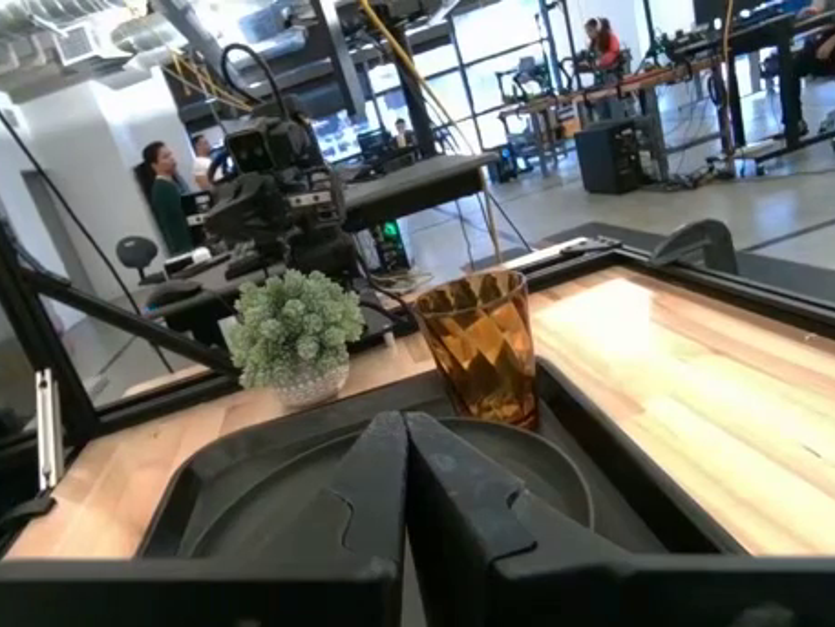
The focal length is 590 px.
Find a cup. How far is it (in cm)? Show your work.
Pixel: (472, 313)
Opposite edges: (435, 359), (533, 348)
Span in pixels = √((533 − 435)² + (359 − 348)²) = 99 px
True span ≈ 7.6 cm
Depth = focal length × true span / span in pixels = 590 × 7.6 / 99 = 45.3 cm
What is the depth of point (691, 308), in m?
0.58
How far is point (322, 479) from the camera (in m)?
0.44
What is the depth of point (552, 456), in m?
0.36
